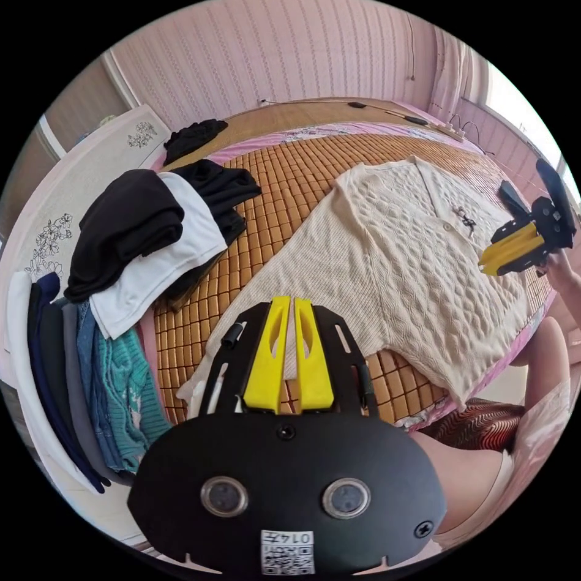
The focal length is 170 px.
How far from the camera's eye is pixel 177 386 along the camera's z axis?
26.1 centimetres

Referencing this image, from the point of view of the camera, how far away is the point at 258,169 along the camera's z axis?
0.454 metres

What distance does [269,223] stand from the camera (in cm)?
35.1

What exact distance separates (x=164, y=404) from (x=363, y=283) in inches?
17.74

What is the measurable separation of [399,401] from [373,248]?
0.253m

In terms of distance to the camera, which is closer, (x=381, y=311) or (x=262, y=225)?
(x=381, y=311)

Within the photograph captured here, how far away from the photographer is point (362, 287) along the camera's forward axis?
0.257 meters

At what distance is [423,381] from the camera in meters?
0.193

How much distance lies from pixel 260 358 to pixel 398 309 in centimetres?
24.0

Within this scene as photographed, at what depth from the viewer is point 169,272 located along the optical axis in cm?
22.4

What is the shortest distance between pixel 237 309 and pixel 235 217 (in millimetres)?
189

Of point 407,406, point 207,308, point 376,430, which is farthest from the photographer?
point 207,308

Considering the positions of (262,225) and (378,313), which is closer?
(378,313)

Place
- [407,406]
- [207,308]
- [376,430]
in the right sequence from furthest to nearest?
[207,308] > [407,406] > [376,430]

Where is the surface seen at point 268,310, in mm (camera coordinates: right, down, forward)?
(-14, 12, 105)

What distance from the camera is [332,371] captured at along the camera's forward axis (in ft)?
0.228

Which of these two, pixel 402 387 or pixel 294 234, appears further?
pixel 294 234

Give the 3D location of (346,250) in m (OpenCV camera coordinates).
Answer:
(0.098, -0.071, 0.287)

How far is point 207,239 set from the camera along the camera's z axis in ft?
0.799

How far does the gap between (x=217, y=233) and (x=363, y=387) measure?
281 millimetres

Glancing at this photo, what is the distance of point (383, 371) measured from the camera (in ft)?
0.707

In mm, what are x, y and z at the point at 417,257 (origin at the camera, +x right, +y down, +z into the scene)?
(229, -62, 257)

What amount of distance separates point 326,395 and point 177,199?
0.986 ft
